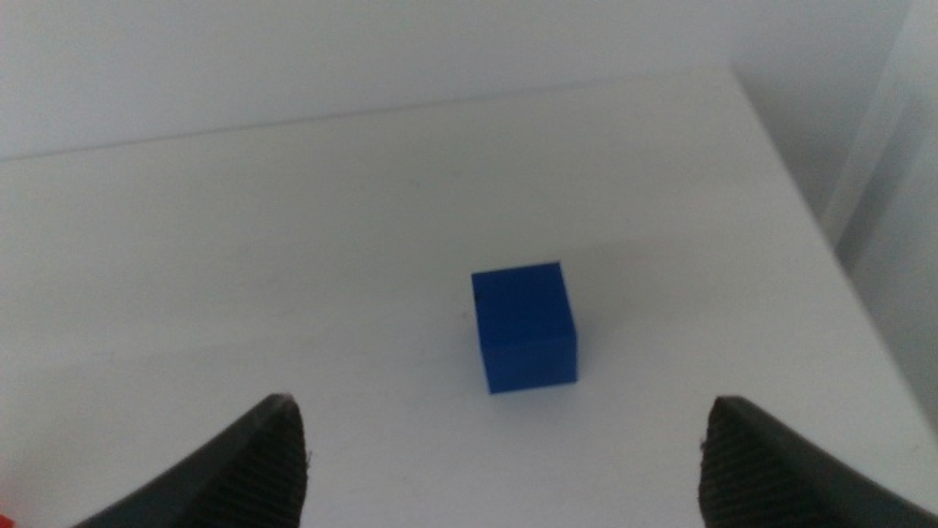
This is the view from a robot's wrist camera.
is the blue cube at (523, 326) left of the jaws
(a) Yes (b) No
b
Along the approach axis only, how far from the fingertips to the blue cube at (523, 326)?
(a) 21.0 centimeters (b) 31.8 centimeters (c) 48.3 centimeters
a
